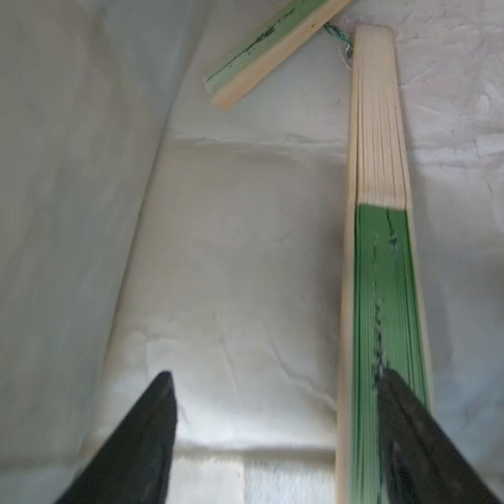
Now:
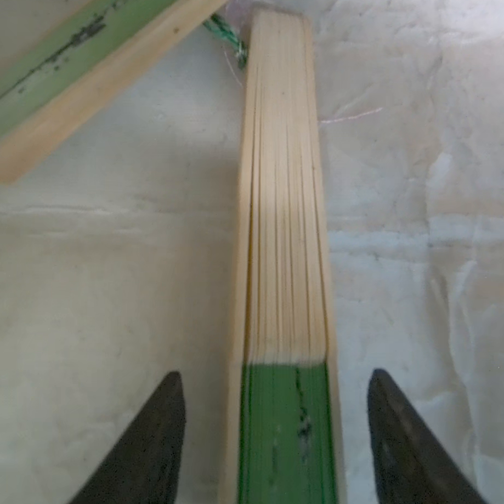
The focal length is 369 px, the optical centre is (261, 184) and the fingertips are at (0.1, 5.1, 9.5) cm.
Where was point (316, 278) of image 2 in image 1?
[398, 163]
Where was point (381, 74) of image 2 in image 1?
[441, 56]
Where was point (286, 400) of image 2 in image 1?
[382, 223]
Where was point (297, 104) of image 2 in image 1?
[384, 73]
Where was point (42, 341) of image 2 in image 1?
[241, 202]
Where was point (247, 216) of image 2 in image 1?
[353, 126]
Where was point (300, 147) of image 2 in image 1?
[387, 96]
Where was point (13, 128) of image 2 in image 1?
[229, 79]
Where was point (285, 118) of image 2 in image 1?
[377, 80]
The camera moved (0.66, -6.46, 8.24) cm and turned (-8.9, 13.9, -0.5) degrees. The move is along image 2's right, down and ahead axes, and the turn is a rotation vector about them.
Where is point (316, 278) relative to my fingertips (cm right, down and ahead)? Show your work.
In image 1: (398, 163)
Lens distortion: small
With the camera's turn undone = (398, 163) rotated by (8.9, -13.9, 0.5) degrees = (305, 108)
Shift in y = 108 - 278 = -170 px
Pixels from centre = 108 - 184 = -76 px
Depth = (focal length * move down - pixels from centre * move ahead) / shift = (369 * (-6.46) - (-76) * 8.24) / (-170) = (-2383.74 - (-626.24)) / (-170) = -1757.5 / (-170) = 10.3 cm
Right of the camera = (x - centre x) * depth / focal length = (316 - 261) * 10.3 / 369 = 1.5 cm
Down from the camera = (y - centre y) * depth / focal length = (278 - 184) * 10.3 / 369 = 2.6 cm
From the fingertips = (right, down, depth) - fingertips = (1.5, 2.6, 10.3) - (0.1, 5.1, 9.5) = (1.4, -2.5, 0.8) cm
Between the fingers? no
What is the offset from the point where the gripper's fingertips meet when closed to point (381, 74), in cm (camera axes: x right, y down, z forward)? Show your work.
In image 1: (441, 56)
Lens distortion: small, but non-square pixels can throw off triangulation
Depth ~ 13.4 cm
Right of the camera ~ 4.4 cm
Down from the camera ~ -3.7 cm
From the fingertips = (right, down, depth) - fingertips = (4.4, -3.7, 13.4) - (0.1, 5.1, 9.5) = (4.3, -8.8, 3.9) cm
Between the fingers? no
